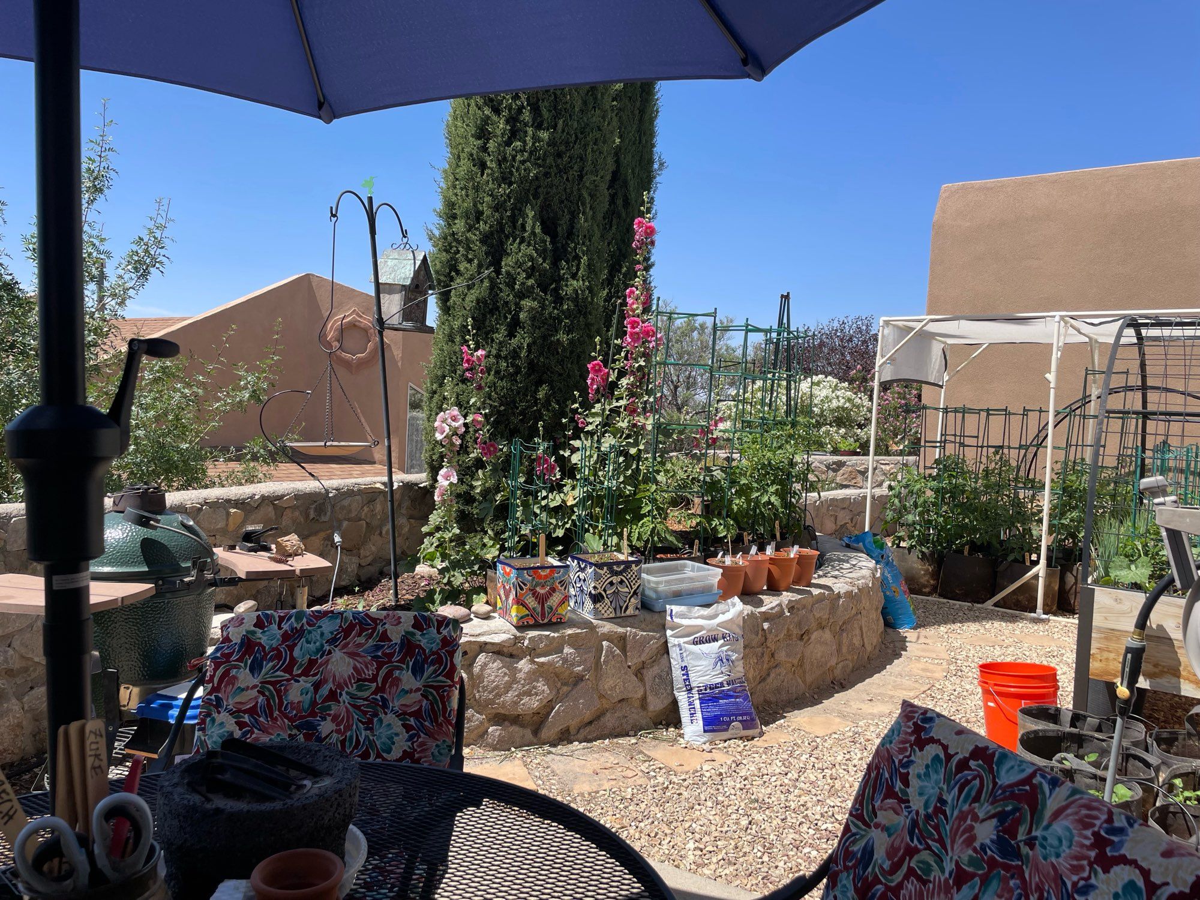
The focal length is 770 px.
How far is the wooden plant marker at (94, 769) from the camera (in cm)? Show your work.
Edge pixels: (85, 723), (91, 835)
Real size parallel to the image plane ≈ 8.9 cm
Size in the image = √((91 - 85)² + (835 - 723)²) = 112 px
Distance = focal length × real size / size in the image = 770 × 8.9 / 112 = 61.2 cm
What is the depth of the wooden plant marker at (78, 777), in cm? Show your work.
Edge pixels: (76, 720), (80, 832)
Real size parallel to the image plane ≈ 8.8 cm
Size in the image = √((80 - 76)² + (832 - 720)²) = 112 px
Distance = focal length × real size / size in the image = 770 × 8.8 / 112 = 60.5 cm
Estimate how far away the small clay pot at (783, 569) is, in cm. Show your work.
Edge pixels: (782, 551), (782, 591)
Real size parallel to the image plane ≈ 20.3 cm
Size in the image = 591 - 551 = 40 px
Distance = focal length × real size / size in the image = 770 × 20.3 / 40 = 390.8 cm
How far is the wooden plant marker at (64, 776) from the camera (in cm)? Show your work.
Edge pixels: (61, 725), (71, 827)
Real size parallel to the image plane ≈ 8.0 cm
Size in the image = √((71 - 61)² + (827 - 725)²) = 102 px
Distance = focal length × real size / size in the image = 770 × 8.0 / 102 = 60.4 cm
